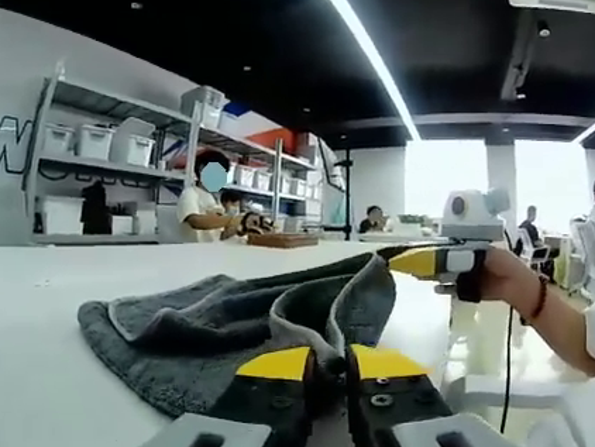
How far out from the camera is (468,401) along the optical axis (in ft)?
1.011

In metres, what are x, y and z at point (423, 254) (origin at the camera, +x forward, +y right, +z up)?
(0.289, 0.131, -0.033)

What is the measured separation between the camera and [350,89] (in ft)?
13.460

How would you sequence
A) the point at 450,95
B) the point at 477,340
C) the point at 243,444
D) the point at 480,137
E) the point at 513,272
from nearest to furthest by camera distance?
the point at 243,444 → the point at 513,272 → the point at 477,340 → the point at 450,95 → the point at 480,137

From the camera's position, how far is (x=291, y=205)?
186.15 inches

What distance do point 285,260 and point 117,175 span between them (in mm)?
2122

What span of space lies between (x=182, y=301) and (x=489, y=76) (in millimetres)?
4488

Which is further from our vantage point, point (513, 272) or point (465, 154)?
point (465, 154)

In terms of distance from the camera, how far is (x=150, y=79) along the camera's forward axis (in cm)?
275.1

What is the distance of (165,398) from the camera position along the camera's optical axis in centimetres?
15.8

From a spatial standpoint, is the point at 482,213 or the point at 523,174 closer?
the point at 482,213

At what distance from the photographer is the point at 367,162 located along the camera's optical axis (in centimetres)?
572.8

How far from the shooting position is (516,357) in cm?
157.3

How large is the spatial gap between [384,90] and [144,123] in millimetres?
3391

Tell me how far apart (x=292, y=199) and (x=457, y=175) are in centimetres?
313.1

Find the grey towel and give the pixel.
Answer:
(238, 327)

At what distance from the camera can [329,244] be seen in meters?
1.753

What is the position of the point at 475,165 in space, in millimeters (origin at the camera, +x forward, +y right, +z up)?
(4806, 3339, 1085)
